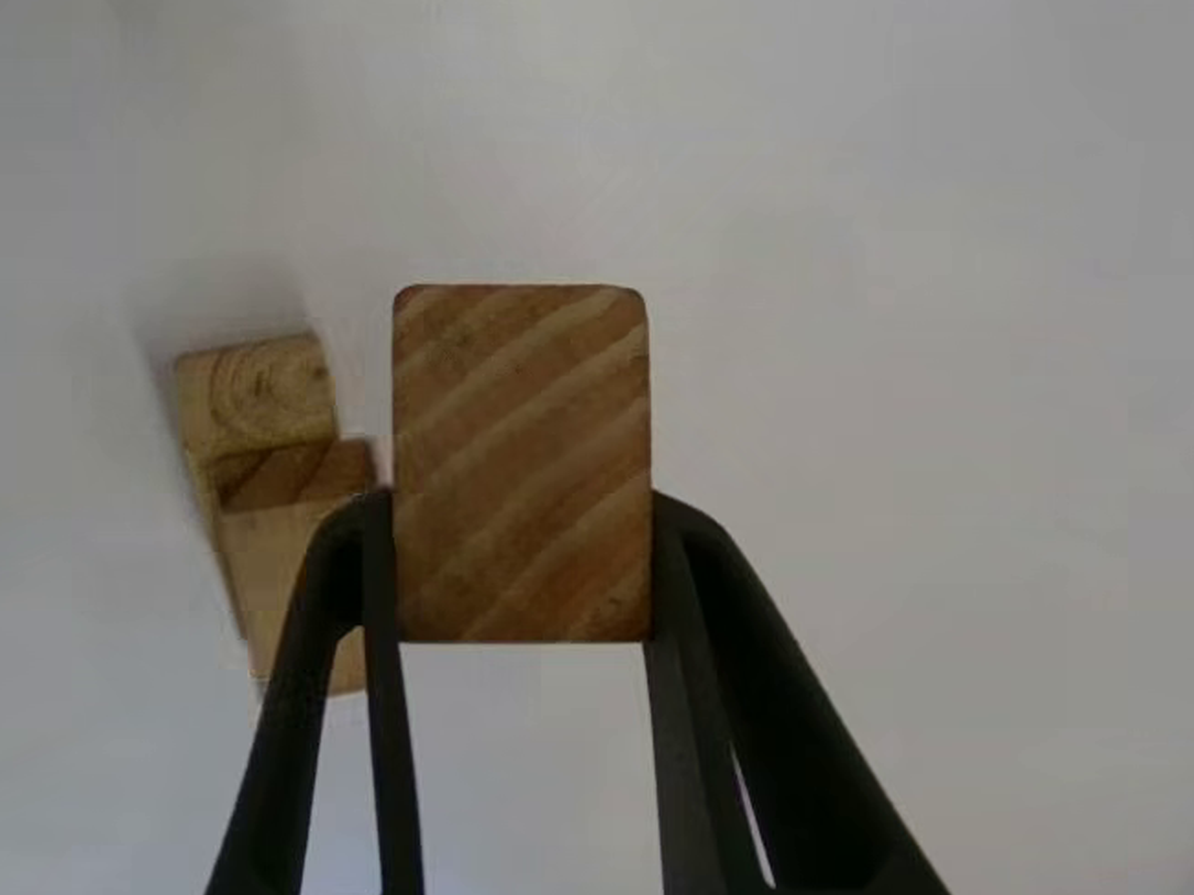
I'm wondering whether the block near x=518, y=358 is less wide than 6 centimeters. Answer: yes
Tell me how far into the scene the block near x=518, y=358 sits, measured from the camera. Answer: 10.9 centimeters
